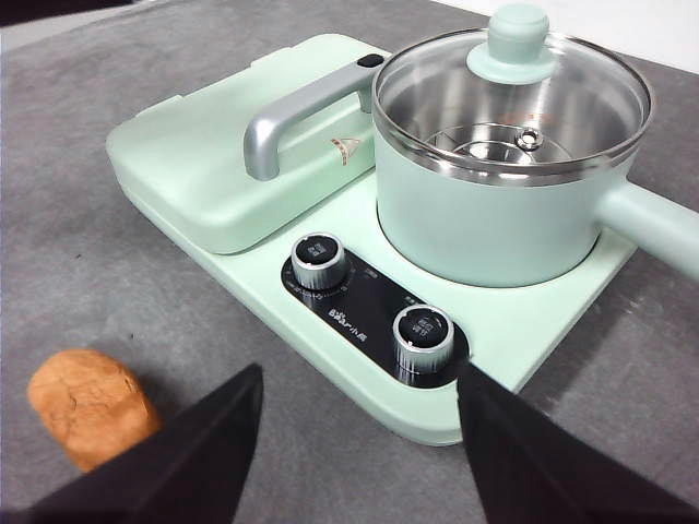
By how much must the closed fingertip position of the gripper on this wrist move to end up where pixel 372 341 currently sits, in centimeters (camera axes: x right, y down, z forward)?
(0.7, 1.6, 15.7)

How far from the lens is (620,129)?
0.276 m

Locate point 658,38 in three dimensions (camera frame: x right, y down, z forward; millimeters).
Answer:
(359, -266, 591)

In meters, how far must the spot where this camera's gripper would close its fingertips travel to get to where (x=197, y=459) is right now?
0.049

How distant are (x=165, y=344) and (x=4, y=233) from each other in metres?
0.220

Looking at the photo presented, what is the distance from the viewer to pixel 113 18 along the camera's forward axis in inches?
31.14

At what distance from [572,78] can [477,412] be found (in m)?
0.266

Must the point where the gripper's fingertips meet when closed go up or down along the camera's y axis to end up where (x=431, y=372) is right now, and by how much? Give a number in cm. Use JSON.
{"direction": "down", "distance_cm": 3.1}

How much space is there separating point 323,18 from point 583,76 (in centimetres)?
54.9

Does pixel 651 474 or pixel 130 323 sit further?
pixel 130 323

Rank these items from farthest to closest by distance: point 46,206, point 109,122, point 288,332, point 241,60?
1. point 241,60
2. point 109,122
3. point 46,206
4. point 288,332

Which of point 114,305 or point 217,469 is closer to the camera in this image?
point 217,469

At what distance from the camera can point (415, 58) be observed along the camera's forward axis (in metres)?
0.319

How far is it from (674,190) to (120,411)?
0.467m

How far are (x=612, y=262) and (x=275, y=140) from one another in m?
0.230

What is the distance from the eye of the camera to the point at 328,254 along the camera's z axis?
302 mm

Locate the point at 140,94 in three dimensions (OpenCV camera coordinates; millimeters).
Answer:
(-268, -205, 610)

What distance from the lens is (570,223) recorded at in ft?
0.881

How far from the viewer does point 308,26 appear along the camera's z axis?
72.7 centimetres

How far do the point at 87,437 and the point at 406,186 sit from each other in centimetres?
22.0

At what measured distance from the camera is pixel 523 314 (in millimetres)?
289

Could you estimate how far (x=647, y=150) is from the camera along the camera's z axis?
1.582ft

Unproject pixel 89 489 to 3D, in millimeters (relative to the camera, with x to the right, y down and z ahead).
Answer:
(-39, 33, 71)

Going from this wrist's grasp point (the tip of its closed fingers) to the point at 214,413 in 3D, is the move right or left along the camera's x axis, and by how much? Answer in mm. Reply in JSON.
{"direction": "left", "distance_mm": 28}

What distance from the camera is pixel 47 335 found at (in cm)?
36.5

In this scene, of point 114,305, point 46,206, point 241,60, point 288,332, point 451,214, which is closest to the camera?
point 451,214
